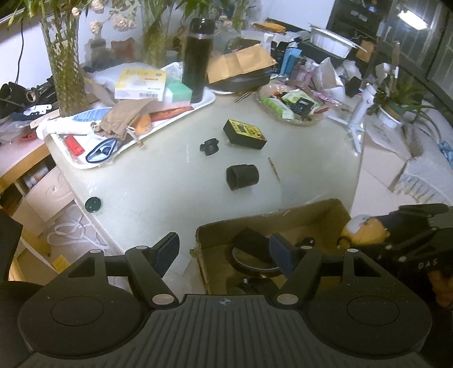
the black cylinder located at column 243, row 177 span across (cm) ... 4.0
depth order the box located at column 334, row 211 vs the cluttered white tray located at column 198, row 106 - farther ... cluttered white tray
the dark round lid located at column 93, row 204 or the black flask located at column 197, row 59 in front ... dark round lid
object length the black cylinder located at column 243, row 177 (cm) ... 5.9
